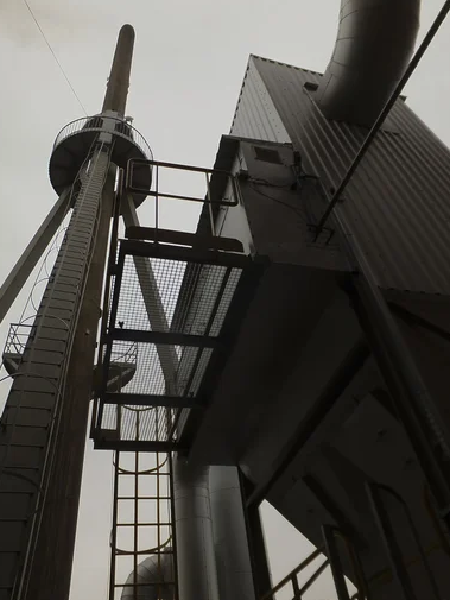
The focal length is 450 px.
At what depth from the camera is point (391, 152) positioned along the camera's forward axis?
8.11 m

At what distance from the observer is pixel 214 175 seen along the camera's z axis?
23.8 feet

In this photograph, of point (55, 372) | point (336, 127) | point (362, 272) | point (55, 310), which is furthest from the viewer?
point (336, 127)

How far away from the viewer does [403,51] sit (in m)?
7.50

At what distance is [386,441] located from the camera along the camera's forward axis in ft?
18.3

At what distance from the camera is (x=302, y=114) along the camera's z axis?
8.49 m

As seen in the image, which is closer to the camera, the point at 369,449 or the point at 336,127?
the point at 369,449

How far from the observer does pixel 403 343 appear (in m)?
4.39

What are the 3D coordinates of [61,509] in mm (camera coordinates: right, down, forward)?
(-1956, 2494, 5284)

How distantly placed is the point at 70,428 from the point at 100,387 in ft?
2.27

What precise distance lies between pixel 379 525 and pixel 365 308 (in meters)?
2.10

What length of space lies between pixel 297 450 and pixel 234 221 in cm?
330

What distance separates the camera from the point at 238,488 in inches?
324

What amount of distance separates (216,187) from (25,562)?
18.5 ft

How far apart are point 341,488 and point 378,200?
4.21 m

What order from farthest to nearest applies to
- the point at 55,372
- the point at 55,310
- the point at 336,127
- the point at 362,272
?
the point at 336,127, the point at 55,310, the point at 55,372, the point at 362,272

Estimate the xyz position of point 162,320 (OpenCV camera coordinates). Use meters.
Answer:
(-0.85, 0.27, 6.09)

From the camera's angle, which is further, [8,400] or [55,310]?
[55,310]

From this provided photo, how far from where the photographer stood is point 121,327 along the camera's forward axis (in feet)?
18.5

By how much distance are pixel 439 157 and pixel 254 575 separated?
7.97 metres

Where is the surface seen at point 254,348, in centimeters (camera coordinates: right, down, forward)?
(38, 62, 578)

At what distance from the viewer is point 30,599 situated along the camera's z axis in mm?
4348

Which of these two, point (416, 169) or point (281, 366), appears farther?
point (416, 169)
